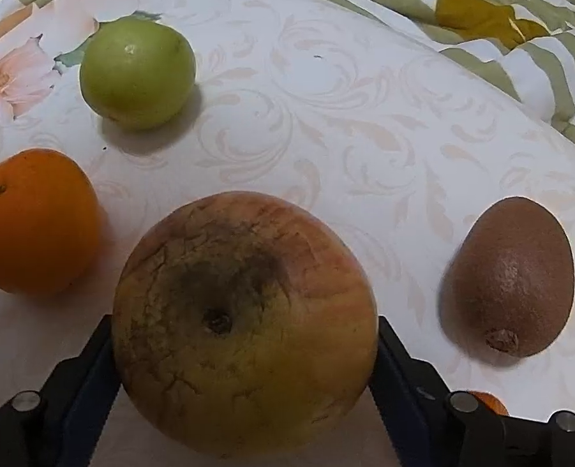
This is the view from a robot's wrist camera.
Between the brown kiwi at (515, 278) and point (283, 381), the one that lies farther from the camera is the brown kiwi at (515, 278).
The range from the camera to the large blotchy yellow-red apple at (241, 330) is 3.2 in.
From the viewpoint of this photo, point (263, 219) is 3.6 in away.
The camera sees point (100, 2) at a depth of 8.8 in.
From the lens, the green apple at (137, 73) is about 5.5 in away.
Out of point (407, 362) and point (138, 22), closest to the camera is point (407, 362).
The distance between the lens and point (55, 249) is 4.6 in.
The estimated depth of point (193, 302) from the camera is 3.4 in.
